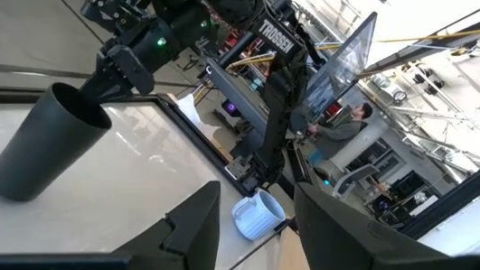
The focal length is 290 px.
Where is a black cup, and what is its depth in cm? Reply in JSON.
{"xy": [65, 125], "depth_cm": 29.8}
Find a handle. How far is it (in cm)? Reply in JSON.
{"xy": [249, 202], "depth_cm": 65.1}
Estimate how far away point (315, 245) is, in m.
0.086
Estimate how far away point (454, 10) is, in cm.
332.3
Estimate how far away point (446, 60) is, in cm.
399.3
